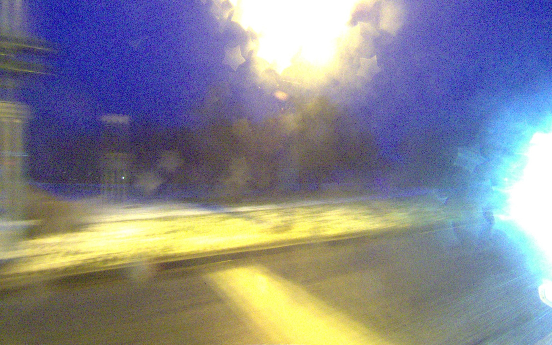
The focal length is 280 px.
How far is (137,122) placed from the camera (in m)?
22.3

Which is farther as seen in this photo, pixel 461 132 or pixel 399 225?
pixel 461 132

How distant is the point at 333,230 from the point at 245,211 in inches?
177

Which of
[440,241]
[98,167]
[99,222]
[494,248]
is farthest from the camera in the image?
[98,167]

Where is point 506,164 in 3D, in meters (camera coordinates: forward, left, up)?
(42.98, -34.65, 1.54)

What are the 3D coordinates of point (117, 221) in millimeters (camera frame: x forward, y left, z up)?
(8190, 4656, -1307)

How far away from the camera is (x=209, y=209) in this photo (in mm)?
12870

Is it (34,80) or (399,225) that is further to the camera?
(399,225)

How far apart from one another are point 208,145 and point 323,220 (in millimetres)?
9995

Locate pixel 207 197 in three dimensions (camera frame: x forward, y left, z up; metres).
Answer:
(18.03, 4.51, -1.43)

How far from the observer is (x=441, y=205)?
48.9ft

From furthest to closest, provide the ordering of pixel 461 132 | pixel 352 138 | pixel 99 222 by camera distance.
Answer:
pixel 461 132
pixel 352 138
pixel 99 222

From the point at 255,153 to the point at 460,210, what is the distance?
90.6 feet

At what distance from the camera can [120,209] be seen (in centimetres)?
1109

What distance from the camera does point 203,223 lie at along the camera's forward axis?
8.15 m

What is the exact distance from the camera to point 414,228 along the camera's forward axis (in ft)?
26.6

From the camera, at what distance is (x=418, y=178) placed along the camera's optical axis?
4271 cm

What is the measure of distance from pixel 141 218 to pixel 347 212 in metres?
7.46

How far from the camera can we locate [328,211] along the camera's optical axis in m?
11.7

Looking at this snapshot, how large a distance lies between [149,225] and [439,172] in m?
59.6

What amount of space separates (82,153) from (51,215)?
29.9 meters

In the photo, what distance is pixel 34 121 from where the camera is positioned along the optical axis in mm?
4368

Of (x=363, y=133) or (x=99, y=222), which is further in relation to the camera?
(x=363, y=133)
